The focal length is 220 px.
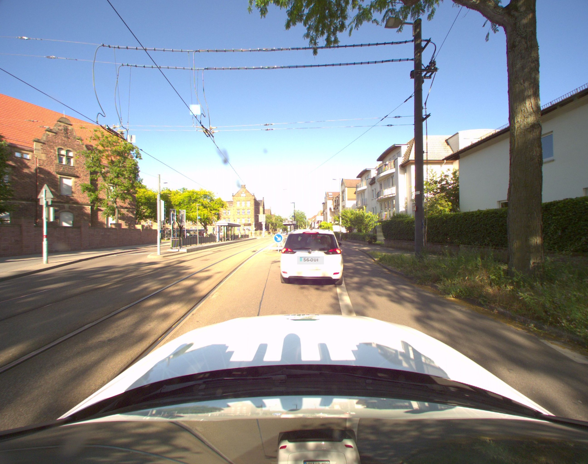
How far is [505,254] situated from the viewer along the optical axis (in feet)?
16.0

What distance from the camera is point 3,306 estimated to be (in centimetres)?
502

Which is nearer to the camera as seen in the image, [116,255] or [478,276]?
[478,276]

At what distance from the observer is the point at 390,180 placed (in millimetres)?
26710

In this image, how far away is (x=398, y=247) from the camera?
1677 centimetres

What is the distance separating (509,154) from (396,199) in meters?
21.9

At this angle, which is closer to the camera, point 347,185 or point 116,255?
point 116,255

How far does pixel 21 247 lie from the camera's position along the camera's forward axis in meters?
15.1

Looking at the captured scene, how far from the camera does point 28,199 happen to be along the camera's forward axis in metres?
27.9

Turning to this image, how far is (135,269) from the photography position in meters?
10.2

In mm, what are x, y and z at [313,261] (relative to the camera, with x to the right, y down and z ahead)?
(405, 807, 5929)

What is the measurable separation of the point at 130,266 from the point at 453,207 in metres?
21.3

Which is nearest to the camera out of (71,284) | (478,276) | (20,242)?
(478,276)

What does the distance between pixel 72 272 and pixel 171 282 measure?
607cm

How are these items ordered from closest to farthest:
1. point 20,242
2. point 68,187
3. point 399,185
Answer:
point 20,242 < point 399,185 < point 68,187

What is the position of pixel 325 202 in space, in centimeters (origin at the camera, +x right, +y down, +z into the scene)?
(874, -905, 7135)

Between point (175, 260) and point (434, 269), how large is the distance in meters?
13.2

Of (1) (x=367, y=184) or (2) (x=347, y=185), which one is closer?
(1) (x=367, y=184)

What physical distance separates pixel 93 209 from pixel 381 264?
42.5 metres

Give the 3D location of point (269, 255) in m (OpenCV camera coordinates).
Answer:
(-1.91, 1.62, 14.72)

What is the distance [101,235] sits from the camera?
2263cm

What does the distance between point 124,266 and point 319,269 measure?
10.4m

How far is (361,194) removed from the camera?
38.1m
